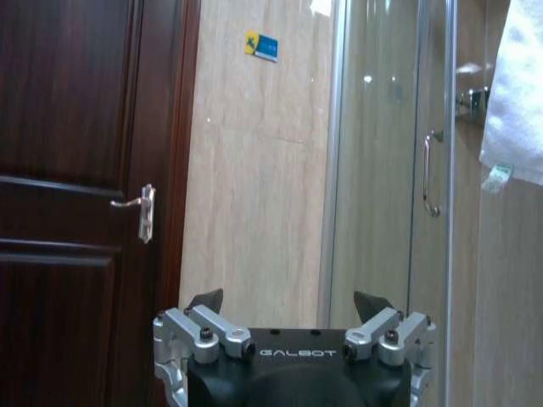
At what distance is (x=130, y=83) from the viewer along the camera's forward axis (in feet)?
3.11

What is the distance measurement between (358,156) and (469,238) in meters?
0.74

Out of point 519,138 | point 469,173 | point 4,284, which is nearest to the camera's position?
point 519,138

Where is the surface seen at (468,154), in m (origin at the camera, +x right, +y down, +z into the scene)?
(0.963, -0.194, 1.365)

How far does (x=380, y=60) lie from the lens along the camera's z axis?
37.62 inches

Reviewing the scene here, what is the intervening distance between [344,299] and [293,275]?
0.634ft

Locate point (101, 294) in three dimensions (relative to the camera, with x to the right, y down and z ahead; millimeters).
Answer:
(-576, 219, 909)

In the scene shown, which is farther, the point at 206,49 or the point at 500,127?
the point at 206,49

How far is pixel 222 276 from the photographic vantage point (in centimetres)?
94.2

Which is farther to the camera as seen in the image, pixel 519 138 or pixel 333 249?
pixel 333 249

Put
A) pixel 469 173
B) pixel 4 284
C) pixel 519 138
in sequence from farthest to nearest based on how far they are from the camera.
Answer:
pixel 469 173
pixel 4 284
pixel 519 138

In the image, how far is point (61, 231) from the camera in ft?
2.87

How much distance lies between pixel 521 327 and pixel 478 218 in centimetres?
39.6

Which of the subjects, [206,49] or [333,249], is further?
[333,249]

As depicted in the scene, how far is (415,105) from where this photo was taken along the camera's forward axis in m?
0.74

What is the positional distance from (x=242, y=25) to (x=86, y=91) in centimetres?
55.1

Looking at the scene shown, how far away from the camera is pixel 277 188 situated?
1.02m

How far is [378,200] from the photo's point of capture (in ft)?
2.87

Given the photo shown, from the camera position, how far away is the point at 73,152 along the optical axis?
0.89 meters

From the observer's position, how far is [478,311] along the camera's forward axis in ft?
4.27

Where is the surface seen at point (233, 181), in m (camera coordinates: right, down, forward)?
(-0.144, -0.065, 0.962)

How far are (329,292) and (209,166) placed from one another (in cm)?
55.5

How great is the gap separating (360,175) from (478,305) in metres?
0.84
